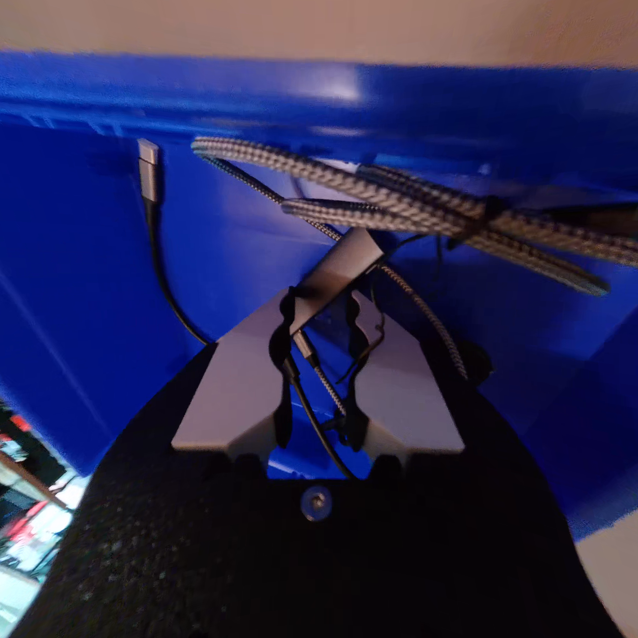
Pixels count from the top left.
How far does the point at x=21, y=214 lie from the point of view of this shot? Roughly 120 millimetres.
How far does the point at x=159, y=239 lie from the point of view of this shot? Roughly 181 millimetres.
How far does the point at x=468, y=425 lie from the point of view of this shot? Roughly 68 millimetres.
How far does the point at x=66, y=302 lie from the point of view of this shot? Roughly 147 millimetres.
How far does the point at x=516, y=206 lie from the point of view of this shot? Roughly 111 millimetres.
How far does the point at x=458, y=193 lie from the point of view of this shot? Roughly 74 millimetres.
